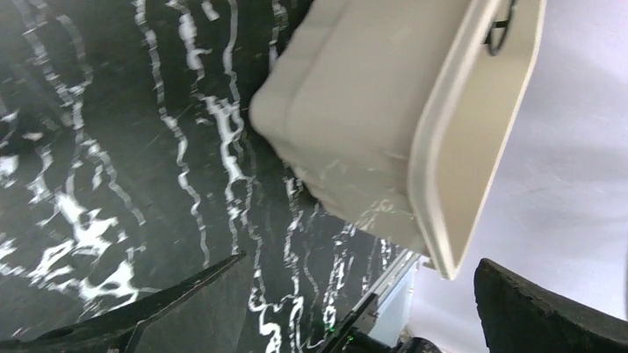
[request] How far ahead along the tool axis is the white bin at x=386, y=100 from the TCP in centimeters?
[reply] roughly 9.7 cm
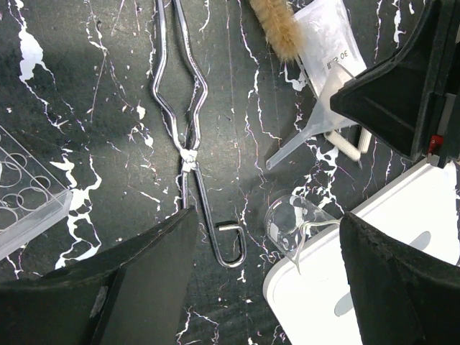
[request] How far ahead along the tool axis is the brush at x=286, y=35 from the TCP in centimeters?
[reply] roughly 14.9 cm
